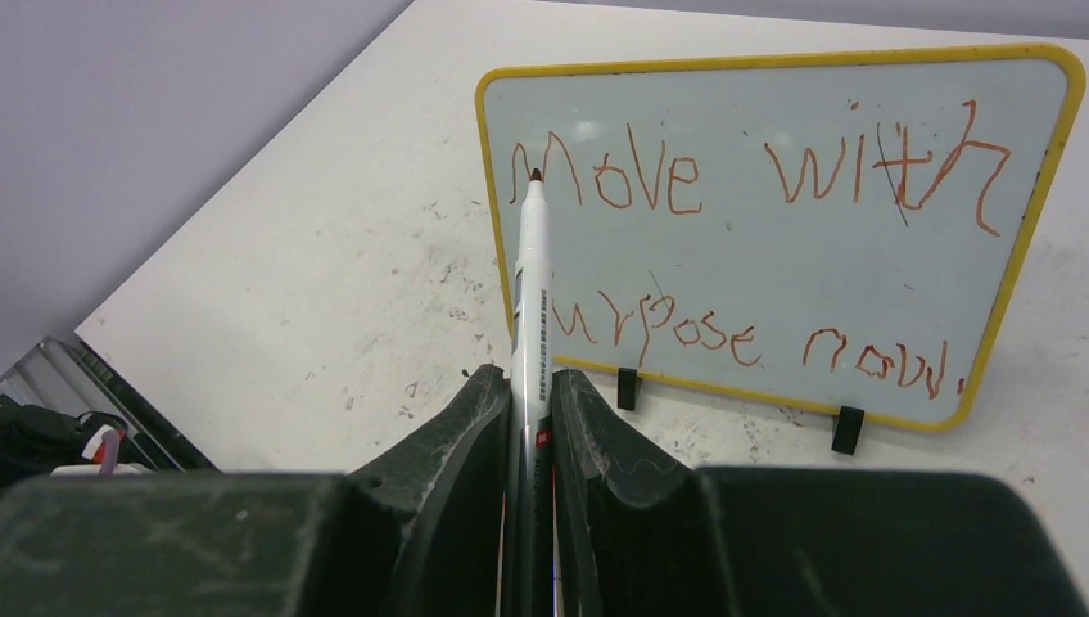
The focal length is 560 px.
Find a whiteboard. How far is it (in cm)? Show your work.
Position in the image: (795, 196)
Edge pixels: (499, 258), (1030, 234)
Apparent size = √((1030 − 499)² + (258 − 234)²) = 532 px
Physical size ≈ 29.7 cm
Distance from the camera = focal length × physical size ÷ apparent size = 560 × 29.7 ÷ 532 = 31.3 cm
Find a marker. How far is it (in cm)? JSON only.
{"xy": [527, 521], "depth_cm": 10.9}
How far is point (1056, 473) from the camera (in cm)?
31.6
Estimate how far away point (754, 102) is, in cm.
28.3
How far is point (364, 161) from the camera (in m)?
0.691
